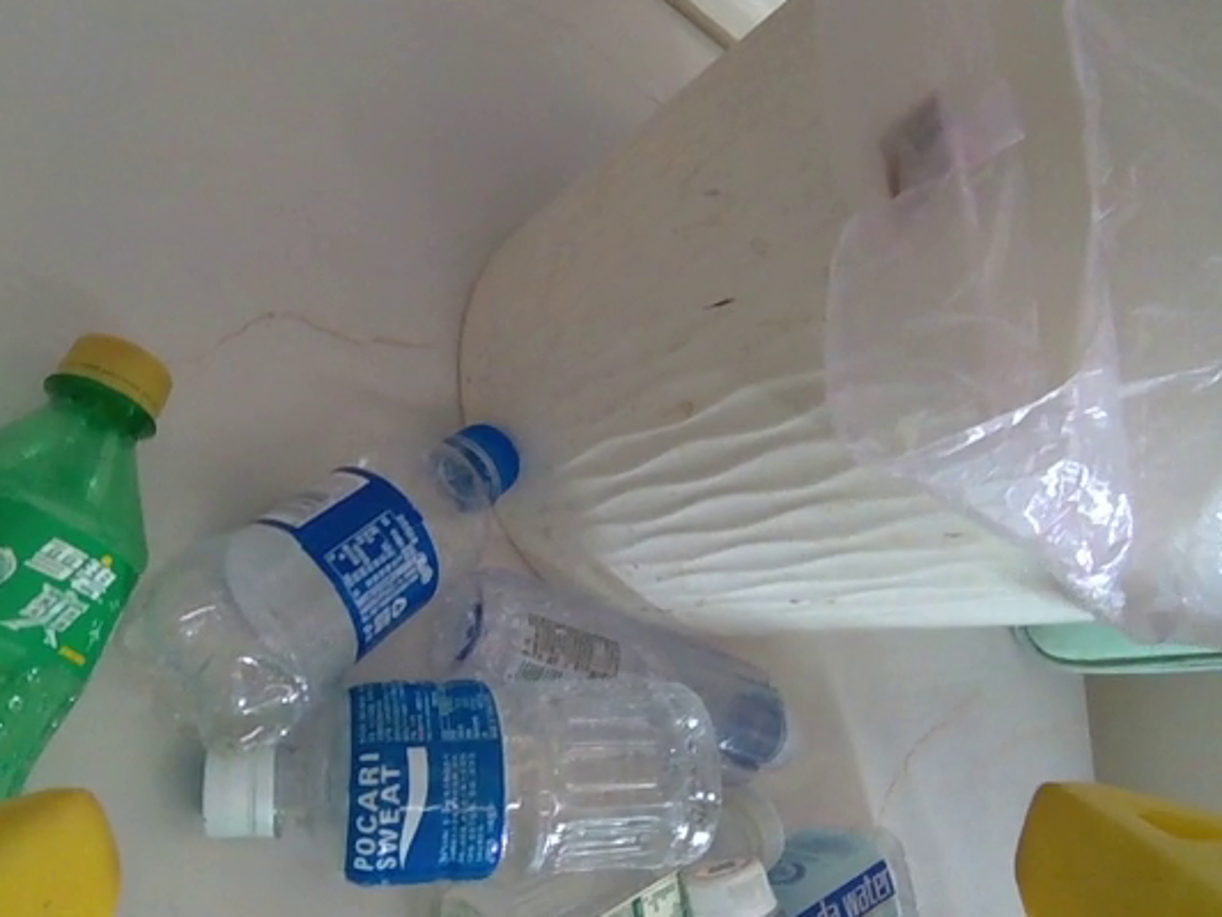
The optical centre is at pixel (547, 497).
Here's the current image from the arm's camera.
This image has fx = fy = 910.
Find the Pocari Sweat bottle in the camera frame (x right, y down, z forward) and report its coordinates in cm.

[-1.4, 8.4, 27.2]

